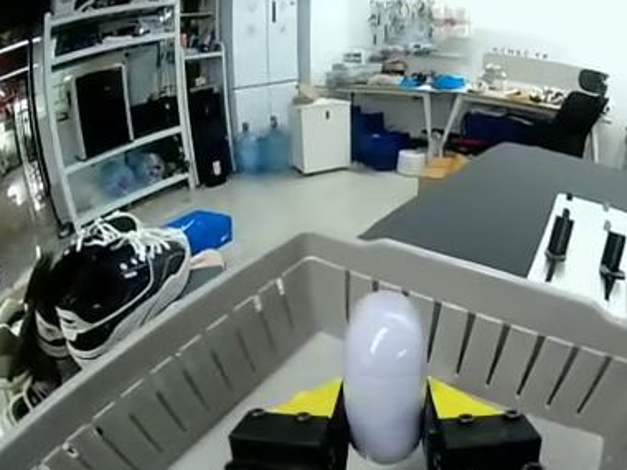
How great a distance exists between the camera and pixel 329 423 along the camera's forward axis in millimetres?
82

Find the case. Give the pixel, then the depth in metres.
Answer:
(385, 375), 0.087 metres

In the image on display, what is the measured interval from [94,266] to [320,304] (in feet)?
1.172

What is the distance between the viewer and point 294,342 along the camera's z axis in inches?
9.31

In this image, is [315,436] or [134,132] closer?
[315,436]

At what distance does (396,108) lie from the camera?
3332 mm

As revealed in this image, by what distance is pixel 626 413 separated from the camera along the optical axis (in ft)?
0.365

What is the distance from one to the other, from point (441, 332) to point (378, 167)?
2909 millimetres

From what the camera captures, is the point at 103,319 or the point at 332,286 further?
the point at 103,319

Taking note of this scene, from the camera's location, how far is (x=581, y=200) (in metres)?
0.428

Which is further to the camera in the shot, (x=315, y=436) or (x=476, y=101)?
(x=476, y=101)

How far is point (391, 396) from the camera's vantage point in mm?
86

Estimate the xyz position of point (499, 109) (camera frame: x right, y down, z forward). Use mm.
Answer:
(1491, -1080, 2470)

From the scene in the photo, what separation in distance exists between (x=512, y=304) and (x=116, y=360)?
0.648ft

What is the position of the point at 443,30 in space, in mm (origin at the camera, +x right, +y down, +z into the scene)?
(1169, -2070, 2866)

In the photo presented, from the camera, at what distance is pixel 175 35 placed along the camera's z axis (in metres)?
2.453

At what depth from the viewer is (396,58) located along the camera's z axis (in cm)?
333.5

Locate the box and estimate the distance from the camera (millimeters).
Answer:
(532, 338), 148 millimeters

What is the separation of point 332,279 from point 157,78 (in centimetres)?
341.9
